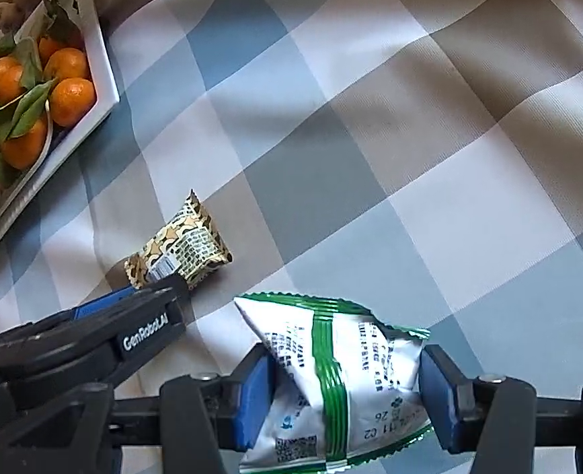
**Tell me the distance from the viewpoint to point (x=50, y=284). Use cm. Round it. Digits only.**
37

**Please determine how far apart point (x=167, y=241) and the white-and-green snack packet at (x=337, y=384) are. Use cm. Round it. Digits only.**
19

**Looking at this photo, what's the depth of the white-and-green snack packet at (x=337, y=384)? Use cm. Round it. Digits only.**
12

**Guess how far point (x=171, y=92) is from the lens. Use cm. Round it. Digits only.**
33

